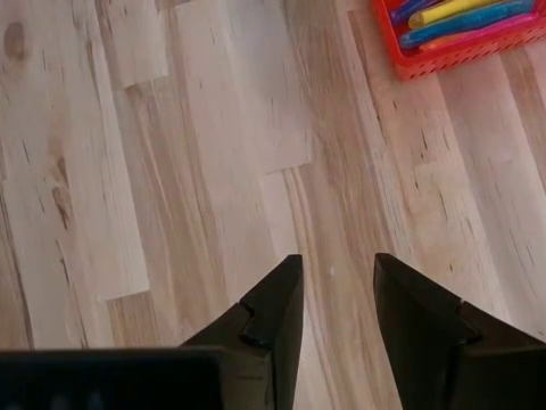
[INFO] the surface at <390, 325> or the surface at <48, 228> nearer camera: The surface at <390, 325>.
[INFO] less depth (the surface at <8, 123> vs the surface at <527, 18>): The surface at <527, 18>.
[INFO] the surface at <3, 163> camera depth: 28.6 cm.
[INFO] sensor-to-surface at <63, 153> distance: 27.9 cm.
[INFO] camera range to the surface at <356, 95>: 24.8 cm.
